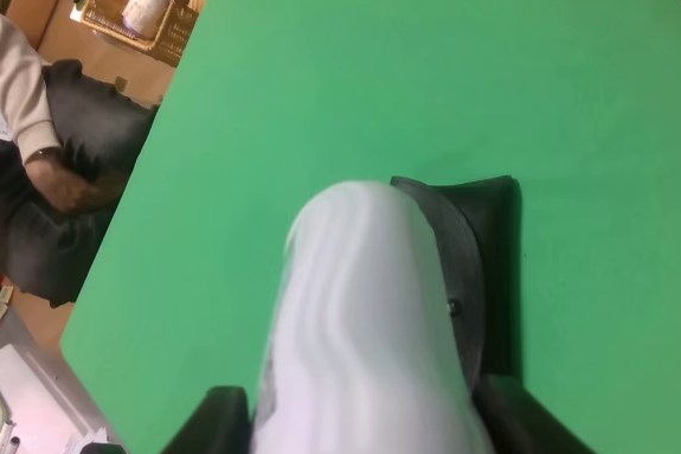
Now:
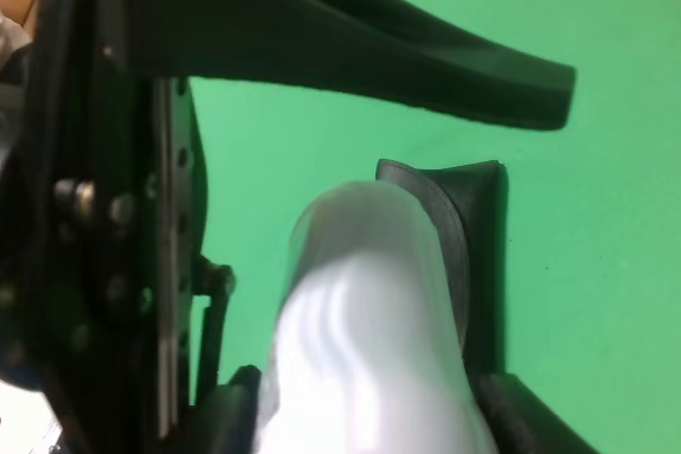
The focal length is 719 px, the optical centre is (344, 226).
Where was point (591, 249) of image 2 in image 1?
[606, 263]
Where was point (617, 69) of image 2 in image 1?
[628, 84]
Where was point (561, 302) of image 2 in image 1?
[577, 317]
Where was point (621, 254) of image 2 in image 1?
[636, 267]
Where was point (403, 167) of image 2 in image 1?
[416, 184]
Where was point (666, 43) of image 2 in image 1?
[676, 57]
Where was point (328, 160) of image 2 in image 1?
[342, 178]
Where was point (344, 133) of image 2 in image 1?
[356, 151]
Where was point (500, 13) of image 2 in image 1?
[510, 31]
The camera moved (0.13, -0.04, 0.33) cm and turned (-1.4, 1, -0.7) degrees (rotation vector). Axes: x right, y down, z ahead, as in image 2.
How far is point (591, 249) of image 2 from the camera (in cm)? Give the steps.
In image 1: (606, 263)
Lens distortion: small
Corrected for the turn = (606, 263) rotated by (1.4, -1, 0.7) degrees = (591, 248)
Shift in y = 248 - 249 = -1 px, too small to triangulate
Depth by eye: about 36.5 cm
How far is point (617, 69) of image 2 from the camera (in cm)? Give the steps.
In image 1: (628, 84)
Lens distortion: small
Corrected for the turn = (628, 84) rotated by (1.4, -1, 0.7) degrees = (617, 70)
Shift in y = 70 - 69 = 1 px, too small to triangulate
Depth by eye: about 38.6 cm
